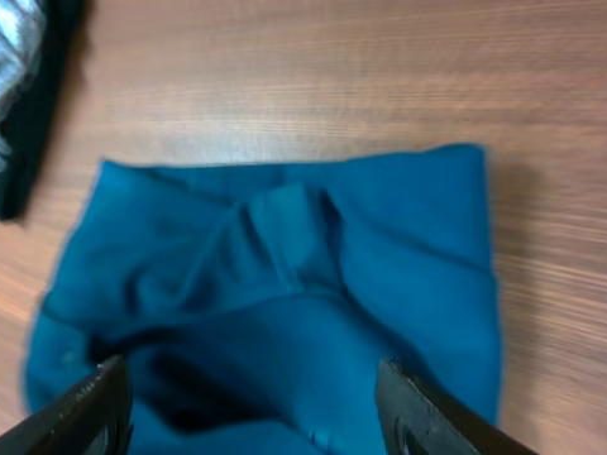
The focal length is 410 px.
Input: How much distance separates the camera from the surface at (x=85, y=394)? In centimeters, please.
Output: The depth is 6.8 cm.
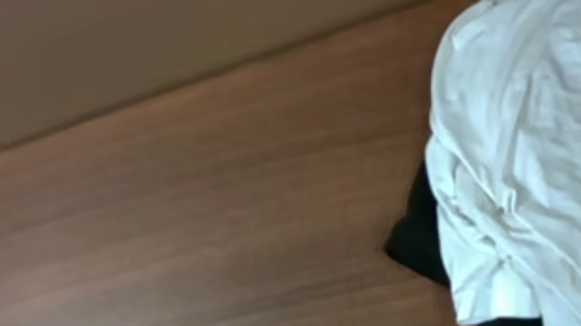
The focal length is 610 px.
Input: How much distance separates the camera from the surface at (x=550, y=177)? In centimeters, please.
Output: The depth is 42.5 cm.
